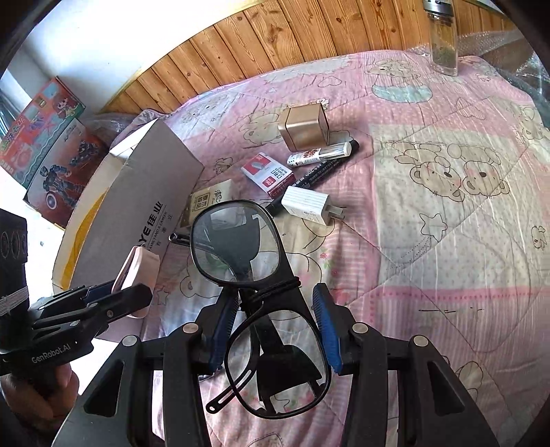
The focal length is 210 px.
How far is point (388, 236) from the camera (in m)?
0.171
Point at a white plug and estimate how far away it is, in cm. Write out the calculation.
Location: (306, 204)
Opposite edges: (283, 196), (344, 215)
Apparent size = √((344 − 283)² + (215 − 196)²) = 64 px
Actual size ≈ 6.0 cm
Distance from the camera = focal length × actual size ÷ apparent size = 210 × 6.0 ÷ 64 = 19.7 cm
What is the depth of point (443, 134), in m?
0.187
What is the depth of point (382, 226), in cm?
17.7
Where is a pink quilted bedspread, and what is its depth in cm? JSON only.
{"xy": [438, 250], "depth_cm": 14.5}
